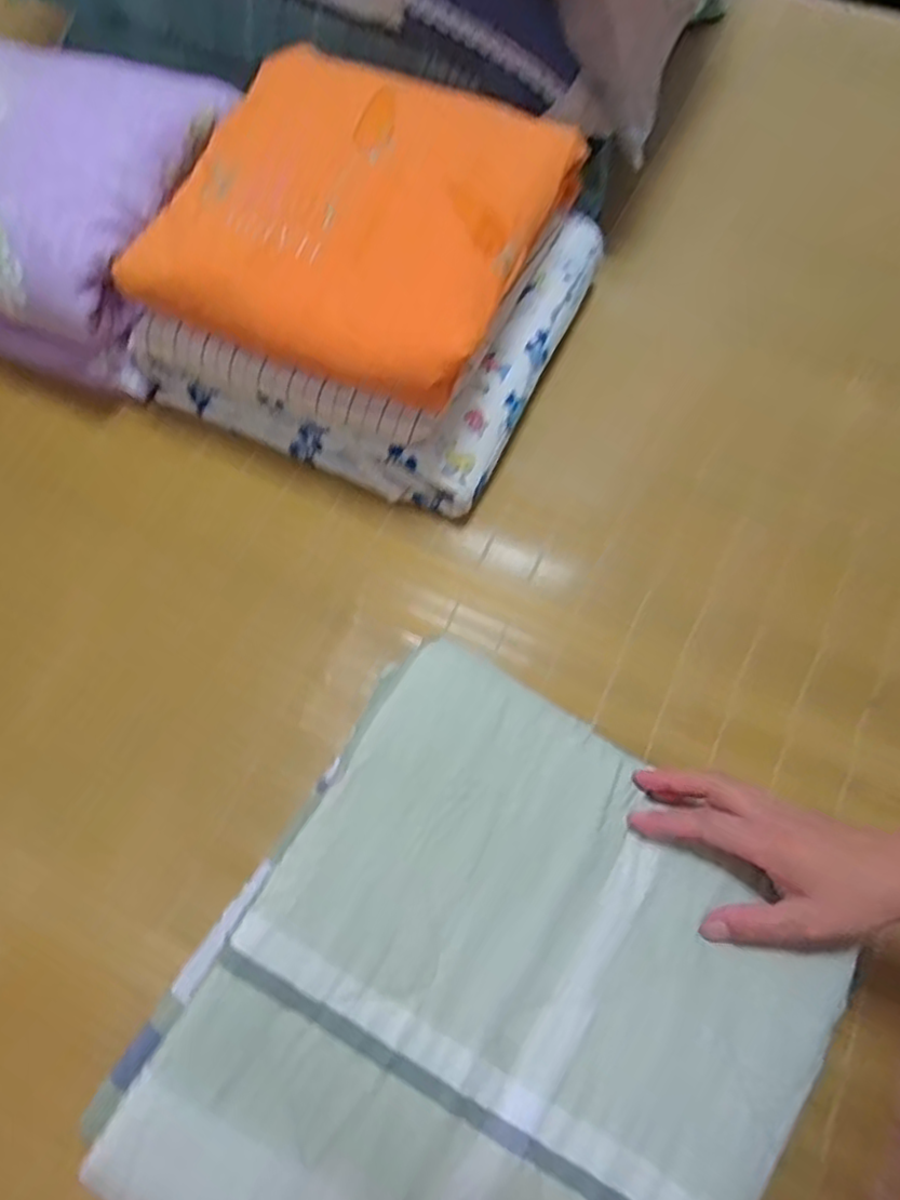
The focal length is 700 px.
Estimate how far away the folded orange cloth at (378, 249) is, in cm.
59.2
